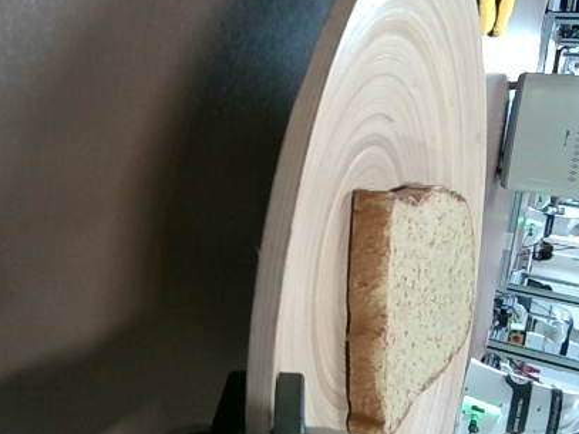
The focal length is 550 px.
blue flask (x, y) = not found
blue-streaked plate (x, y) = not in this picture
toast position in the image = <411, 296>
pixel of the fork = not in this picture
plate pixel = <396, 113>
